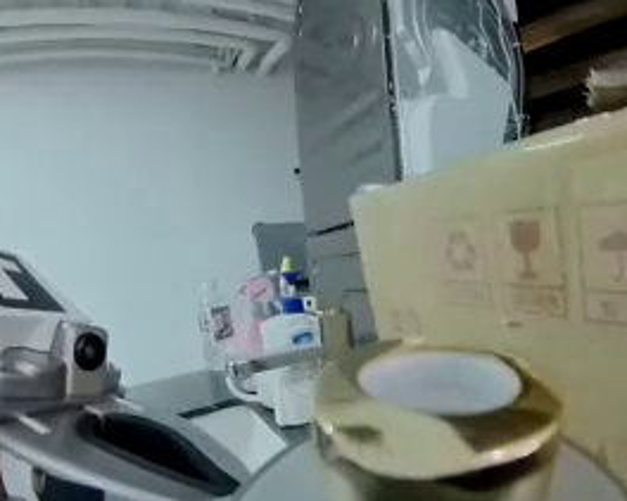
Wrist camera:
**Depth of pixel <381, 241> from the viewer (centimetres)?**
36

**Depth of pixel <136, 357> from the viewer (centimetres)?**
221

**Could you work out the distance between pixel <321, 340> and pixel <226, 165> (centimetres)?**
234

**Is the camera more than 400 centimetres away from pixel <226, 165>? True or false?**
false

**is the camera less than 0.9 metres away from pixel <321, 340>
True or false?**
true

